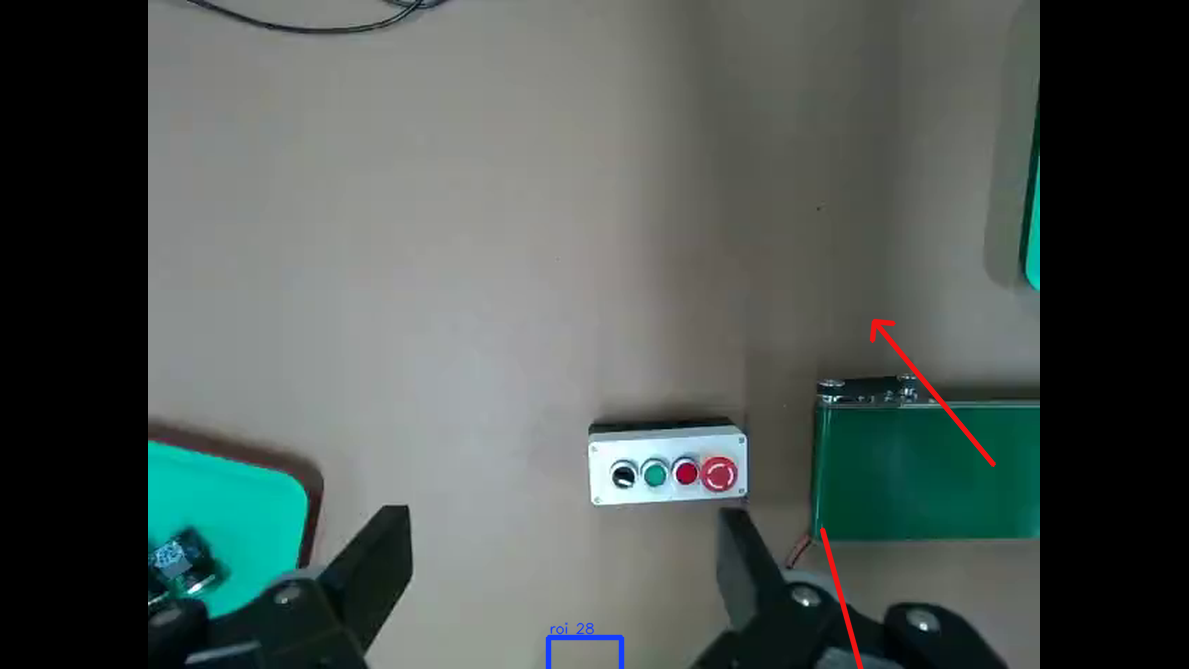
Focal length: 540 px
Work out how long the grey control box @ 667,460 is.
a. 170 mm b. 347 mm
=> a
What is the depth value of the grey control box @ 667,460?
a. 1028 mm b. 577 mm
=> b
